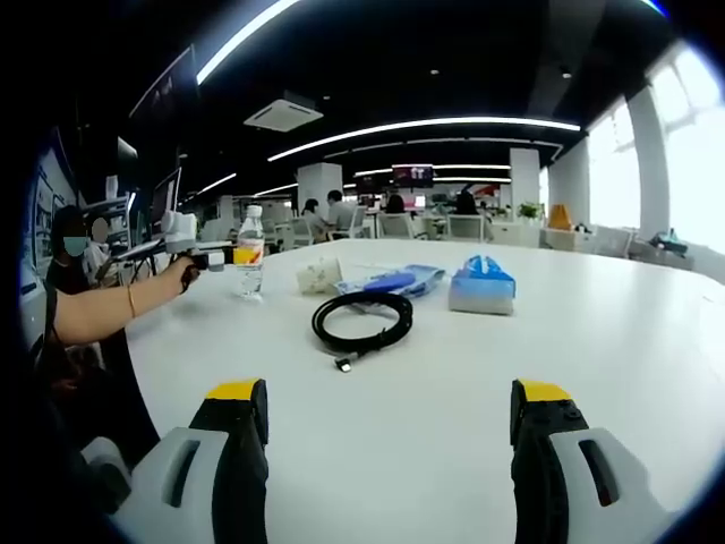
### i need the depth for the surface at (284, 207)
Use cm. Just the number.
494.2

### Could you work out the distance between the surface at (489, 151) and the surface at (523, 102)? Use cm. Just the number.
191.3

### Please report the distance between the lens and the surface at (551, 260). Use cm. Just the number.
70.9

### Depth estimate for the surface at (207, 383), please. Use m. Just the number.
0.183

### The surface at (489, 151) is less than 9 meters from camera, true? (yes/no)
Yes

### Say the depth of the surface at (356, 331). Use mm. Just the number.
307

